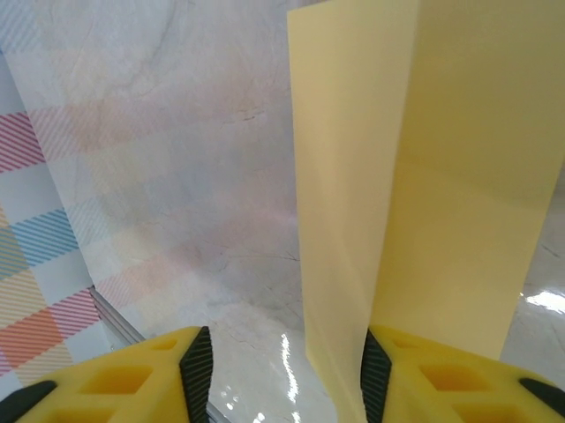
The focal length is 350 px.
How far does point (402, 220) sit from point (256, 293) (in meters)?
0.131

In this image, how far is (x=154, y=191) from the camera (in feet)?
0.972

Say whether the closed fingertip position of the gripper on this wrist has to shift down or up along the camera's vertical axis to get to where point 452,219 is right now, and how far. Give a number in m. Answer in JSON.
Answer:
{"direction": "up", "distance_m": 0.033}

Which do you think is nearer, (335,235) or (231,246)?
(335,235)

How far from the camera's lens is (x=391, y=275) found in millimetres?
150

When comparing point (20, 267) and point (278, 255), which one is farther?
point (20, 267)

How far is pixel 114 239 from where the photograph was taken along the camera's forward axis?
43.7cm

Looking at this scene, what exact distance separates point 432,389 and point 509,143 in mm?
79

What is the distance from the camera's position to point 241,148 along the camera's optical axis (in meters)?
0.192

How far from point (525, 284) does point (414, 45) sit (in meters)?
0.087

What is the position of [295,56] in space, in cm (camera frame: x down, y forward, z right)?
(-6.5, 14.4, 0.7)

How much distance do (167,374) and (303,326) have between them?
15.8 centimetres

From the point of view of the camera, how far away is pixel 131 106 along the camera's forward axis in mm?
268

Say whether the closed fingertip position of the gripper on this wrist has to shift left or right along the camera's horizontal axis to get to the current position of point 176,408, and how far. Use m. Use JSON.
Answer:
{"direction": "left", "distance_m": 0.021}

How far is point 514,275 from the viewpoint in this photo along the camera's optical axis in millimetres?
116

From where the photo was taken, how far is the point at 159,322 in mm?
431

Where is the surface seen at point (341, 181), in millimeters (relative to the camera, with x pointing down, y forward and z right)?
(-14, 151, 27)

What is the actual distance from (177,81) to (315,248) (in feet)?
0.435

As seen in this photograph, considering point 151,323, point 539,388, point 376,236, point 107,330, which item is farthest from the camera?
point 107,330

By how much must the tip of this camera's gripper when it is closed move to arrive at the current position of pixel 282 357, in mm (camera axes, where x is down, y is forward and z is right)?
(68, 153, 2)

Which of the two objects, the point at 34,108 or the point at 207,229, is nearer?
the point at 207,229

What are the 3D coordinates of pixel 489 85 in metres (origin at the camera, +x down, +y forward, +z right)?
(-0.038, 0.101, 0.062)

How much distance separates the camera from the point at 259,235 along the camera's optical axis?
211mm

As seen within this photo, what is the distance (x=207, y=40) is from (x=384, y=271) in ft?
0.477

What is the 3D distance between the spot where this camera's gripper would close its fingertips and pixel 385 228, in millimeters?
72

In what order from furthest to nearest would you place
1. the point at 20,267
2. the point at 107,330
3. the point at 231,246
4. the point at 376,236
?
the point at 107,330, the point at 20,267, the point at 231,246, the point at 376,236

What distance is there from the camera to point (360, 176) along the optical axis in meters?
0.143
